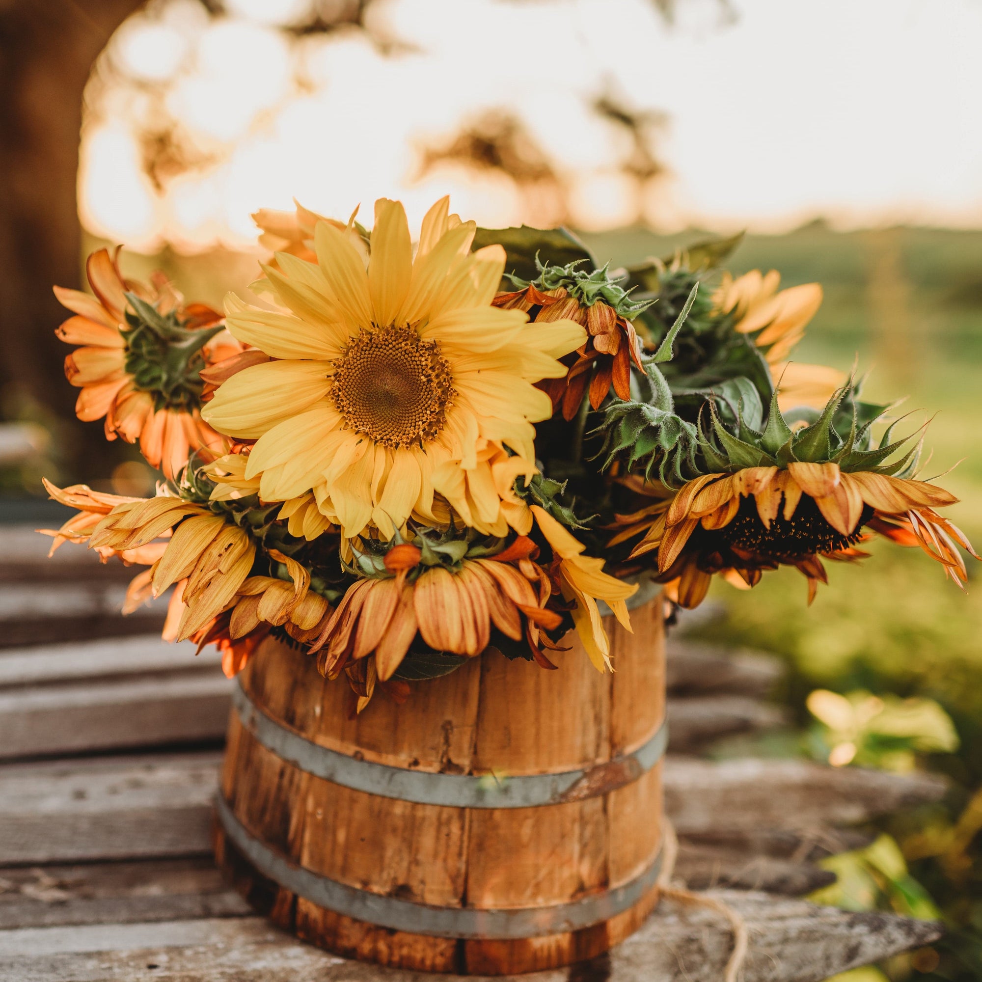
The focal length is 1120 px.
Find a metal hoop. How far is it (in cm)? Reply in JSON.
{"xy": [427, 912], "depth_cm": 58.2}
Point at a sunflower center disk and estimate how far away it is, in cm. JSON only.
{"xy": [788, 532], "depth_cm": 53.3}
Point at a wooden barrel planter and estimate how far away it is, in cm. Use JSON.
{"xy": [451, 806], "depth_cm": 57.8}
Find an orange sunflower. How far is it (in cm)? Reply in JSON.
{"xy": [142, 361], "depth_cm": 59.4}
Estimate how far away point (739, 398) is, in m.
0.560
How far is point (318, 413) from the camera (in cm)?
53.9
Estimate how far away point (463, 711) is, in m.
0.573
